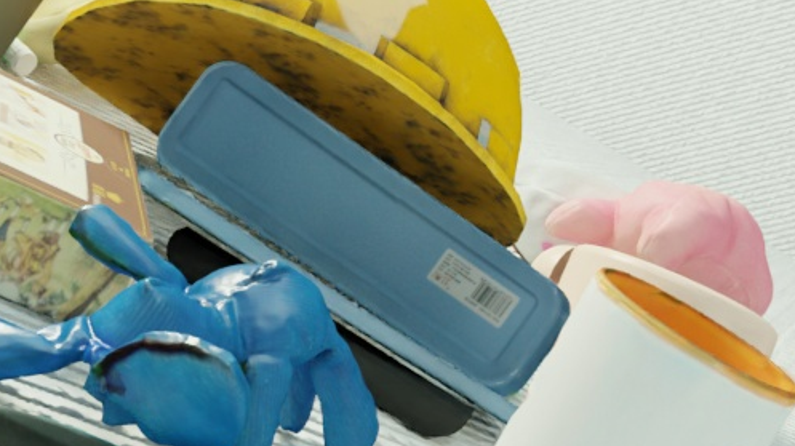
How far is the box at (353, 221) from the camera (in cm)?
64.0
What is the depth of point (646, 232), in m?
0.99
